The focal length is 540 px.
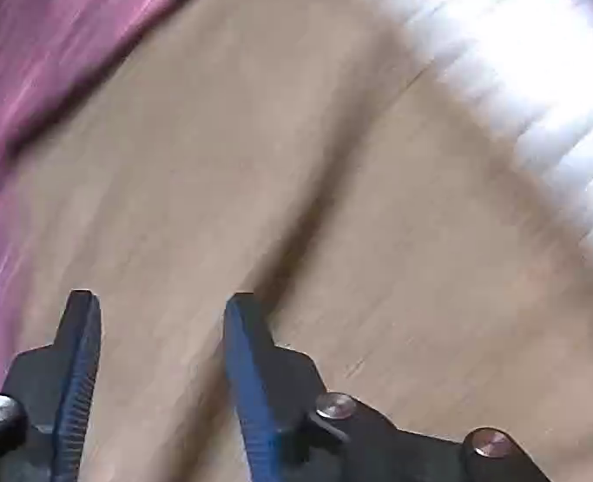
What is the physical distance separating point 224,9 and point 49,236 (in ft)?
0.47

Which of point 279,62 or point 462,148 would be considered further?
point 279,62

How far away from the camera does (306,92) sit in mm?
209

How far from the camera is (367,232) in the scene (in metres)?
0.18

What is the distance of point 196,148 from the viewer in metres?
0.22

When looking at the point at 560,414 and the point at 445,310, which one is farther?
the point at 445,310

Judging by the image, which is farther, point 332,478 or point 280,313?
point 280,313

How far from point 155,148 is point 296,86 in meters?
0.07

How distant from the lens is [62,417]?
0.08 meters

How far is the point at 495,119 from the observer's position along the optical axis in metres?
0.18

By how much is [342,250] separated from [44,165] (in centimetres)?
17.2

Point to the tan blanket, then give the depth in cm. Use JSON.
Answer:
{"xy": [317, 225], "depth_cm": 19.0}

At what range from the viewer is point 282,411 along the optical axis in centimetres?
8.5

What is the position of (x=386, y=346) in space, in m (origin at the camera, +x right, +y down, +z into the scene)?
(0.030, 0.034, 0.169)

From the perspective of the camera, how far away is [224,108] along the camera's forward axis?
0.22 metres

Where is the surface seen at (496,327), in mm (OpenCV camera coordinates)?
(63, 28, 157)

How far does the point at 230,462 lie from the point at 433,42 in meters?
0.17

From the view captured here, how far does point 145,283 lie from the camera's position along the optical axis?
21.2 centimetres
